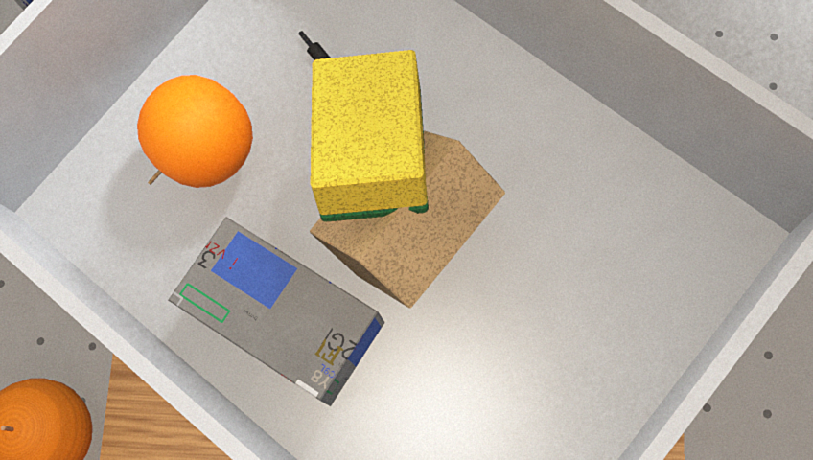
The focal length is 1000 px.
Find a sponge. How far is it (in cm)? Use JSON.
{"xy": [367, 136], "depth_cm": 52.5}
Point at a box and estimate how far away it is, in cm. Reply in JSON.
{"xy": [411, 237], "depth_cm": 53.7}
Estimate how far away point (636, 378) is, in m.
0.57
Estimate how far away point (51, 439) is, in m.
0.55
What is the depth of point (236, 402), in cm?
59.1
